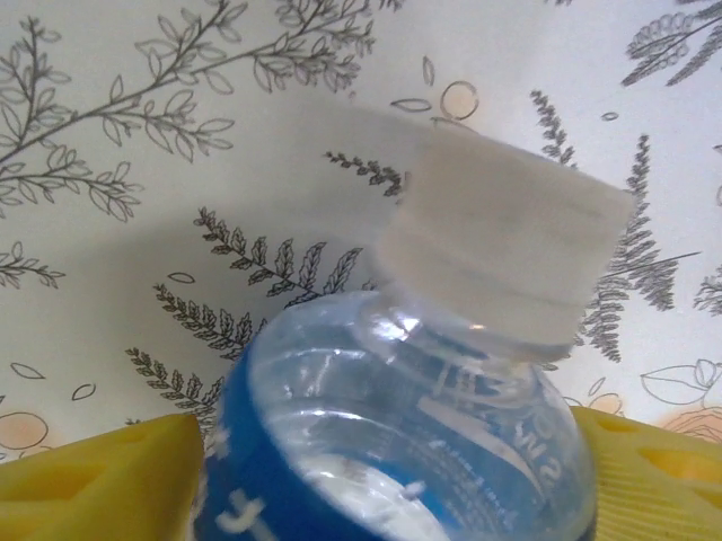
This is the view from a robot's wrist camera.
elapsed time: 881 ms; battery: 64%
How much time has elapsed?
The elapsed time is 881 ms.

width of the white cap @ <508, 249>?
3.8 centimeters

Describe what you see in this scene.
A clear plastic bottle with a white cap and a blue label is between two yellow gripper fingers. Behind it is a pale surface printed with dark leaves, ferns and some peach-coloured shapes.

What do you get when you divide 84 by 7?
Dividing 84 by 7 gives 12.

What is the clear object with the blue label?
It is a plastic bottle.

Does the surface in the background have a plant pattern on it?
Yes, it does.

